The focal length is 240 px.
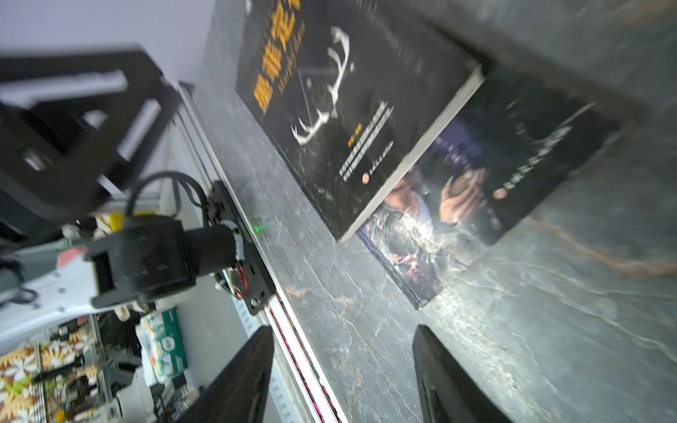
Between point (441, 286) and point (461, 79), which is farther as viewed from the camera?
point (441, 286)

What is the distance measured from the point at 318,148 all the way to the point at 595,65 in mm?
171

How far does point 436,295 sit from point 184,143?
50.1cm

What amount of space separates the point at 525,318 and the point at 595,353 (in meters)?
0.03

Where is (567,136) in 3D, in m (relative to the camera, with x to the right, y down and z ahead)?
(0.111, -0.031, 0.117)

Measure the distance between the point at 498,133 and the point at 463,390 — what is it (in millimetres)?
126

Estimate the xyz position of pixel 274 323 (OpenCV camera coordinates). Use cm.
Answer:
(-9.1, 15.4, 32.7)

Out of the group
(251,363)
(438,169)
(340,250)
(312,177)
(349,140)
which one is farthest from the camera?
(340,250)

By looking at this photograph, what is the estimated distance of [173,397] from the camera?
57.6 centimetres

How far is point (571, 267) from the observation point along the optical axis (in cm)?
13.1

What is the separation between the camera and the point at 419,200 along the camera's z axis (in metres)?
0.17

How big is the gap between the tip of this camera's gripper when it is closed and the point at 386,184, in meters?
0.10

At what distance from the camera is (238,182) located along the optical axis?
350 mm

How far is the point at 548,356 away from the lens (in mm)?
141

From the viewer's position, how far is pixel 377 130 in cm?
16.3

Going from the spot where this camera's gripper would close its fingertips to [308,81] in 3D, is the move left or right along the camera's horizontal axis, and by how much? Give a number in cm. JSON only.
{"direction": "left", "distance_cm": 2.6}

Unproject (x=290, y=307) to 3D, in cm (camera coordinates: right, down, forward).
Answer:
(-6.3, 12.1, 29.9)

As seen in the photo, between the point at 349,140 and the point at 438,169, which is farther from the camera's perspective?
the point at 349,140

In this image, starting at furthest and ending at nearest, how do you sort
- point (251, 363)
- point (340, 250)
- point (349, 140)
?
1. point (340, 250)
2. point (349, 140)
3. point (251, 363)

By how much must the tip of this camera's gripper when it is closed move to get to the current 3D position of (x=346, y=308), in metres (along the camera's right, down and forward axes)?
(0.007, 0.048, 0.145)

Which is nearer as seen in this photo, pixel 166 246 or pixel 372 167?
pixel 372 167

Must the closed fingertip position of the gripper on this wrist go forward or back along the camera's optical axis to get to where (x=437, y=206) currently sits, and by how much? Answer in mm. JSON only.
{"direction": "forward", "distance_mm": 67}

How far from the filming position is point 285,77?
0.21m

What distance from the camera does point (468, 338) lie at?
169 mm

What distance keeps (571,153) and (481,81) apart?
57 millimetres

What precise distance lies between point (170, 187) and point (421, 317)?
22.77 inches

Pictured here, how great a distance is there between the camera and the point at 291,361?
1.017 ft
